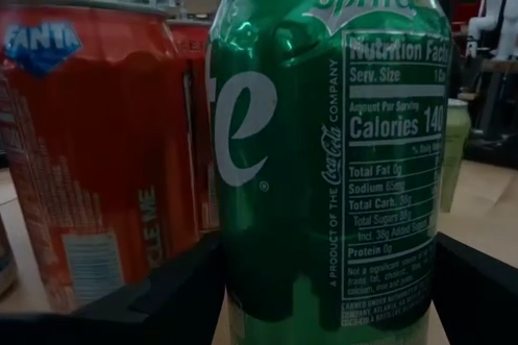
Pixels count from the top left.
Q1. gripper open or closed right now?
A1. The gripper is open, with its fingers apart on either side of the green can.

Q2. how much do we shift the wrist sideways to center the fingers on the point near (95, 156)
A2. Left: 7.6 cm

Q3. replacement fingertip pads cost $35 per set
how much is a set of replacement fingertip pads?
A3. A set of replacement fingertip pads costs $35.

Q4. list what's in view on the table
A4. soda cans, black gripper fingers

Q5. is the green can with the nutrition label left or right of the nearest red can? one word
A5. Right

